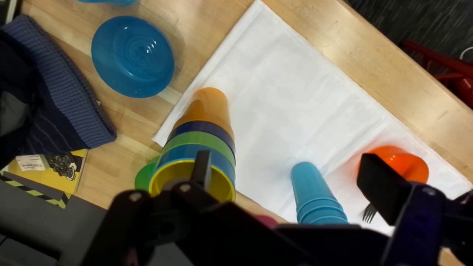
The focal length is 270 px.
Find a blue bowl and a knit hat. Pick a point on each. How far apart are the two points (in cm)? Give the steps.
Blue bowl: pixel (133, 55), depth ~ 44.2 cm
Knit hat: pixel (70, 89), depth ~ 43.9 cm
Difference in the image plane ~ 11.5 cm
Depth difference = 44.2 - 43.9 = 0.3 cm
Straight-line distance = sqrt(difference in the image plane**2 + depth difference**2) = sqrt(11.5**2 + 0.3**2) = 11.5 cm
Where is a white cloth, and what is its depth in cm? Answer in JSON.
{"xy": [281, 95], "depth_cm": 47.1}
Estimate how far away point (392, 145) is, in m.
0.516
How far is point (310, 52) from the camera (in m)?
0.435
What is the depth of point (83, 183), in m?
0.575
